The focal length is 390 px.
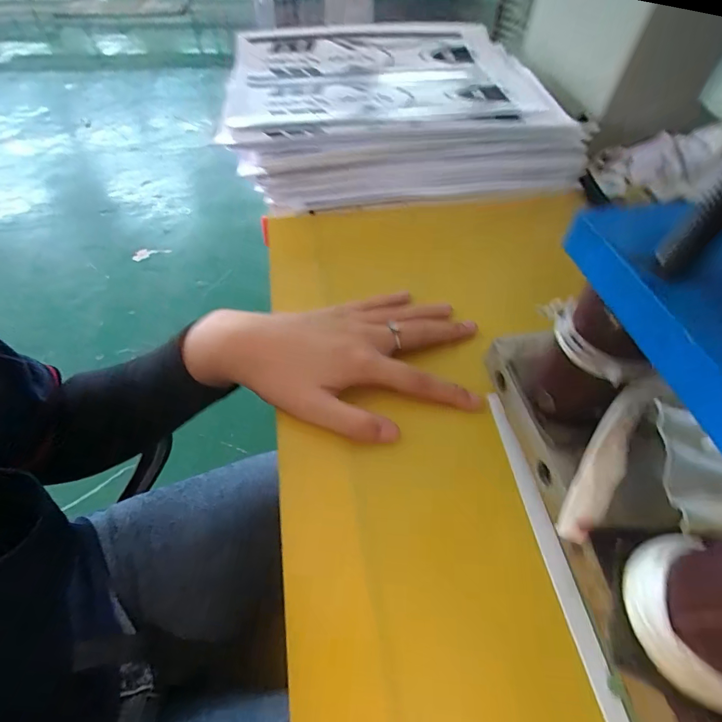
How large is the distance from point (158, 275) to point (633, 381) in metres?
1.788

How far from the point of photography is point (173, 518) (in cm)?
42.9

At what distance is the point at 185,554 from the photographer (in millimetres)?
402

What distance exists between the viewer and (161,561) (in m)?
0.393

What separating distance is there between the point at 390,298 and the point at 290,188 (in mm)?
168

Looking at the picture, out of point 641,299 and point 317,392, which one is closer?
point 641,299

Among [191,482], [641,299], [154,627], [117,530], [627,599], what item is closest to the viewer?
[641,299]

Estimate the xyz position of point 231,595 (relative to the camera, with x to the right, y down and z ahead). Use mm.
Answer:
(-131, 237, 394)

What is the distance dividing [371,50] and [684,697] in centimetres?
63.8

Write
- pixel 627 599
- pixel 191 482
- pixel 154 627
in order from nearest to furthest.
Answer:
1. pixel 627 599
2. pixel 154 627
3. pixel 191 482

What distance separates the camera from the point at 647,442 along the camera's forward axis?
203 mm

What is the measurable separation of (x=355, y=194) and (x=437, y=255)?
0.361 ft

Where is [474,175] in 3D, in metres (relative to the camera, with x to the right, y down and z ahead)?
(0.116, -0.188, 0.396)

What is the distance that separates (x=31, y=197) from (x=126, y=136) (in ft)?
1.999

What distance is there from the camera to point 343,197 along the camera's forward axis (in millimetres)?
398

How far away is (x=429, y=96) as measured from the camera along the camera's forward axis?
1.319ft

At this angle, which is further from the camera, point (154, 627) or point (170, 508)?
point (170, 508)

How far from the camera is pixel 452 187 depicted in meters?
0.402

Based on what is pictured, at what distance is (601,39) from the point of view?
74.0 centimetres

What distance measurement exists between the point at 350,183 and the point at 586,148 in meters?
0.241

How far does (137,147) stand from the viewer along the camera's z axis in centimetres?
218.6

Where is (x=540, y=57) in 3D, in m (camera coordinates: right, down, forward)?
(0.313, -0.527, 0.676)
